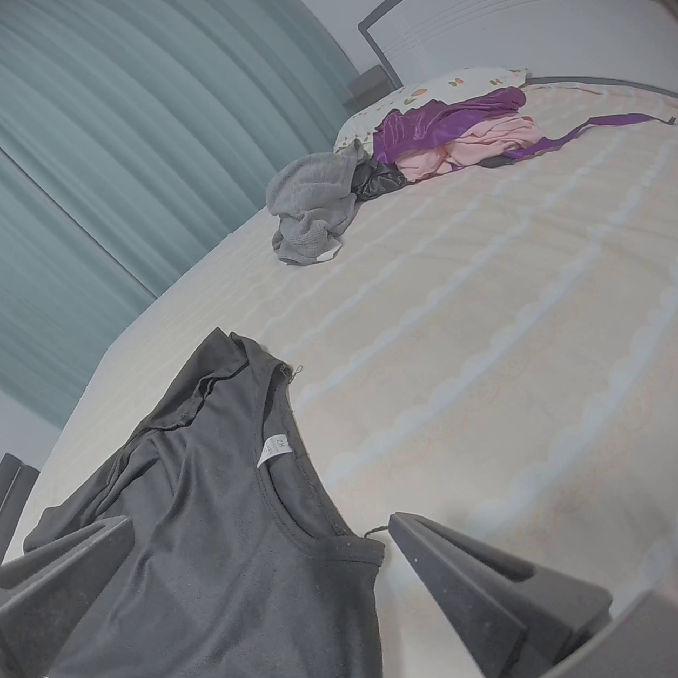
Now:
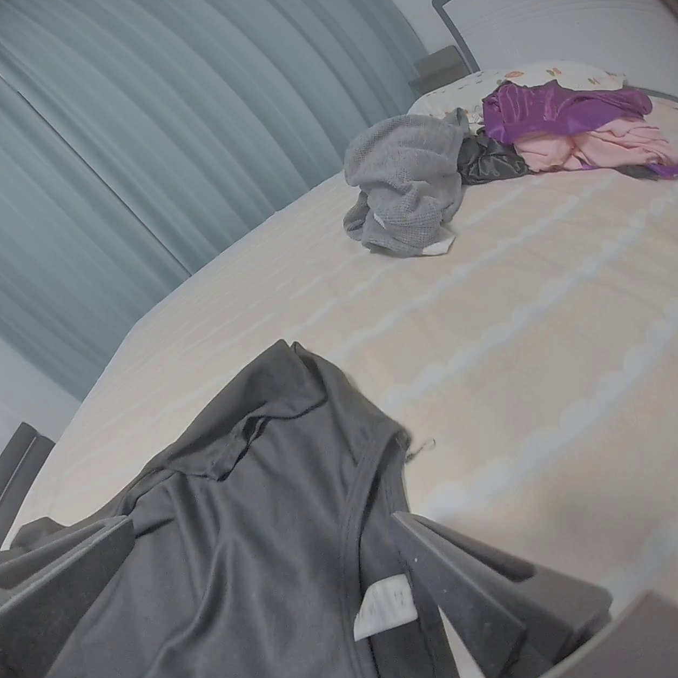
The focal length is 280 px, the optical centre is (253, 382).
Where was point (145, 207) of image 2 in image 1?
[111, 238]
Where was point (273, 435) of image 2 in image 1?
[219, 390]
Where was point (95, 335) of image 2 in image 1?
[71, 362]
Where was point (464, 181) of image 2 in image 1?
[359, 199]
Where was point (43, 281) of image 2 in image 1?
[18, 313]
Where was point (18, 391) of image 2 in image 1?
[0, 423]
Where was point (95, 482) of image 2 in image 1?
[92, 467]
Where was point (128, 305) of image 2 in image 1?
[101, 331]
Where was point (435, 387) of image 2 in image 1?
[309, 341]
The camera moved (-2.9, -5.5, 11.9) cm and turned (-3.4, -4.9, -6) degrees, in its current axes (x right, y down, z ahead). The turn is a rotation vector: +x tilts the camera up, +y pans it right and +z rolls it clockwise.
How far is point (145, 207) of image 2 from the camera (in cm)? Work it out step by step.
Same point in image 1: (111, 238)
Lens distortion: too large to triangulate
Estimated depth ≈ 126.3 cm
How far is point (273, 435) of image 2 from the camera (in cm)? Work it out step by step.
Same point in image 1: (219, 390)
Lens distortion: small
Corrected for the turn = (219, 390) rotated by (3.4, 4.9, 6) degrees = (243, 371)
Parallax in y = 371 - 435 = -64 px
Pixels from centre = 371 - 382 = -11 px
Depth = (focal length · move down - pixels from centre · move ahead) / parallax = (280 · (-5.5) - (-11) · 11.9) / (-64) = (-1540 - (-130.9)) / (-64) = -1409.1 / (-64) = 22.0 cm
